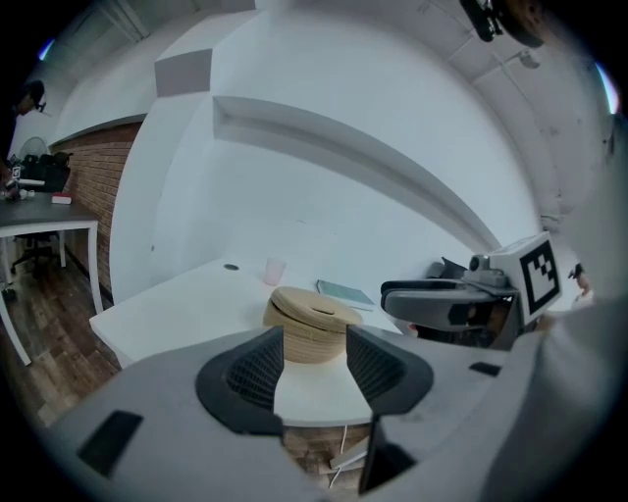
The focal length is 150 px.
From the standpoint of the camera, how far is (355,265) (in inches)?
29.41

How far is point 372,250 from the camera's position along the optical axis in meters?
0.746

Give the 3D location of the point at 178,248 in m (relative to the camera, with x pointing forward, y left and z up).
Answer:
(0.586, 0.690, 0.008)

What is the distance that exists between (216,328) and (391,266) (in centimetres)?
82.1

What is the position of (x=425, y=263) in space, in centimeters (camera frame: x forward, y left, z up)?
(80.5, -69.1, -8.3)

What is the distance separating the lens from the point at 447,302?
0.093 m

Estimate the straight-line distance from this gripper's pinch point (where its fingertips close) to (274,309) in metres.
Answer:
0.179

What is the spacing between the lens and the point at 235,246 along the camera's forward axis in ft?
2.166

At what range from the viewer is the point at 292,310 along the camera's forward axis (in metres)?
0.245

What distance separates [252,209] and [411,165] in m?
0.787

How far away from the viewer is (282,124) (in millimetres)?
583

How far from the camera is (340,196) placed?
0.685 m

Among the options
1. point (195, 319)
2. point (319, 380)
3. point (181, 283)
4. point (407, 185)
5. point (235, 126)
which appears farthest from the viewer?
point (407, 185)

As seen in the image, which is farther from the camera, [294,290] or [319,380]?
[294,290]

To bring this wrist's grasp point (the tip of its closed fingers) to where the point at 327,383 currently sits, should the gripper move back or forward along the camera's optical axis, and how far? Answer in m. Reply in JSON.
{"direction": "forward", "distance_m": 0.102}

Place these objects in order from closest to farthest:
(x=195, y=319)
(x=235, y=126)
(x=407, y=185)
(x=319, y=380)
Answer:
(x=319, y=380)
(x=195, y=319)
(x=235, y=126)
(x=407, y=185)

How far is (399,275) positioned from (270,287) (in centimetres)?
71.1

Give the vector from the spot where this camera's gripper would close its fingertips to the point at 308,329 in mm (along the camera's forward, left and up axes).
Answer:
(127, 20, -85)

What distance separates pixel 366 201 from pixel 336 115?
418 millimetres

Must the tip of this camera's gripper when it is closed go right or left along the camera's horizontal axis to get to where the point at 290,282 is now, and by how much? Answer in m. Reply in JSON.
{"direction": "left", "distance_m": 0.120}

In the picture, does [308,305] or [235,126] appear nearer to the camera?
[308,305]

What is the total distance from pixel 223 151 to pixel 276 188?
34.8 cm

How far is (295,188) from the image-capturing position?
0.656 metres

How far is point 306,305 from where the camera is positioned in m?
0.290

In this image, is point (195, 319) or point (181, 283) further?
point (181, 283)

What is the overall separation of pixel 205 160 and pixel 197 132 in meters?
0.146

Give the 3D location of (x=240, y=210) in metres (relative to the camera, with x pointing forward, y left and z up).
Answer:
(0.639, 0.350, 0.187)
